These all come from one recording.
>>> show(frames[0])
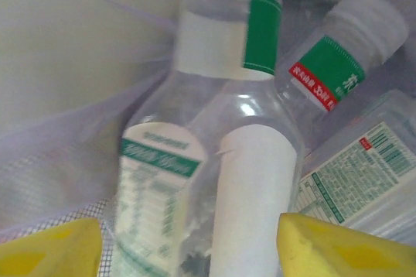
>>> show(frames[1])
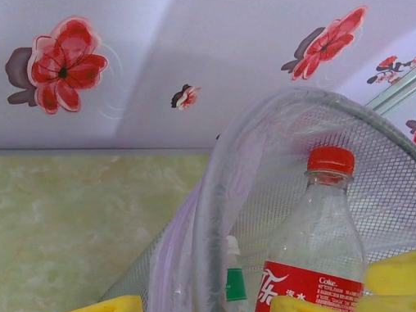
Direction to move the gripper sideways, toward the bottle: right.
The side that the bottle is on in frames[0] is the right.
